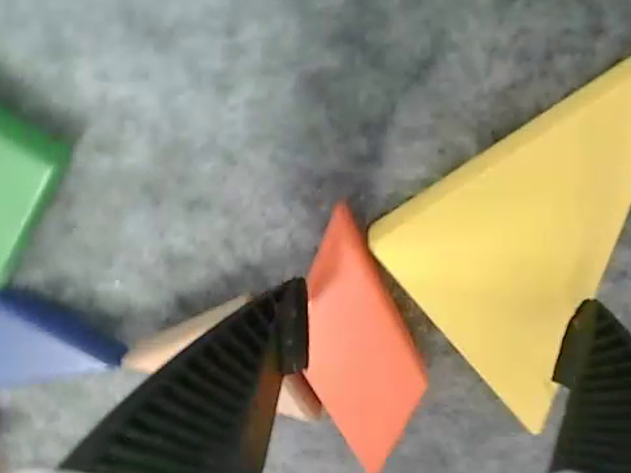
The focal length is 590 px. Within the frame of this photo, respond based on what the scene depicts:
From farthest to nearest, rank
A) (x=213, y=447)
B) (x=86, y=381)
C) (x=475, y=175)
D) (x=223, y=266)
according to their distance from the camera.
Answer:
(x=86, y=381)
(x=223, y=266)
(x=475, y=175)
(x=213, y=447)

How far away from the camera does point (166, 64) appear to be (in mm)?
115

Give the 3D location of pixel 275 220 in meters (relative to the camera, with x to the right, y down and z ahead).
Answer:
(-0.009, -0.003, 0.130)

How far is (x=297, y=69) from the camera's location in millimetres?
112

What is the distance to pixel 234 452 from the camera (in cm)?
8.5

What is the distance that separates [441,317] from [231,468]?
5.9cm

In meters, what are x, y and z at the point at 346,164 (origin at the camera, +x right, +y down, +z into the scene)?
(0.006, -0.015, 0.121)

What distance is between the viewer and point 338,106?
0.12 m

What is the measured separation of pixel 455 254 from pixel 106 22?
8.2 cm

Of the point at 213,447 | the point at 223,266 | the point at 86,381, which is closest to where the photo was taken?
the point at 213,447

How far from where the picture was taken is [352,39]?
0.11m

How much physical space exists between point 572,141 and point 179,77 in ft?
0.25

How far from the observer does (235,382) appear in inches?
3.83

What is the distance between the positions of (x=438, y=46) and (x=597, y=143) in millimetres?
34

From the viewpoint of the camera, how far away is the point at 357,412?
0.467ft

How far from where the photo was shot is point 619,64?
4.07 inches

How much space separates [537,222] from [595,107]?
0.02 meters

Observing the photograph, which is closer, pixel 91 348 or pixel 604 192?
pixel 604 192

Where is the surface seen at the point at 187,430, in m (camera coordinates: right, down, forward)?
(-0.018, 0.028, 0.087)

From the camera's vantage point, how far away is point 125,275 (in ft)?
0.47

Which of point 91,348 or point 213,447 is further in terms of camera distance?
point 91,348

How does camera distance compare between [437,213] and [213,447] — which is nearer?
[213,447]

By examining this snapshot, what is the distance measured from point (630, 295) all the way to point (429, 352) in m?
0.05
